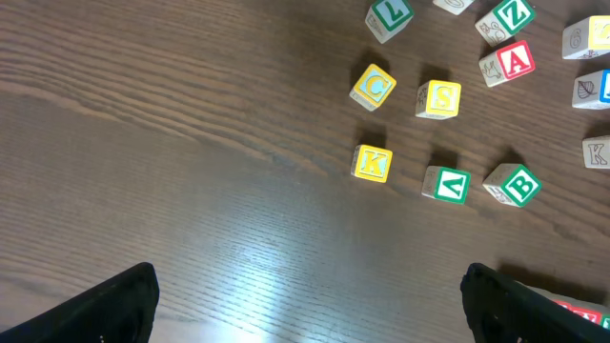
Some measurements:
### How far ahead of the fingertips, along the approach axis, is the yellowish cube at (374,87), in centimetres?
21.8 cm.

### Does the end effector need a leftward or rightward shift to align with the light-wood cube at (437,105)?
Right.

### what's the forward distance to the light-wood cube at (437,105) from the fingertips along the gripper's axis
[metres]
0.211 m.

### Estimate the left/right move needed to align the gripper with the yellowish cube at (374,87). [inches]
Right by 2.4 in.

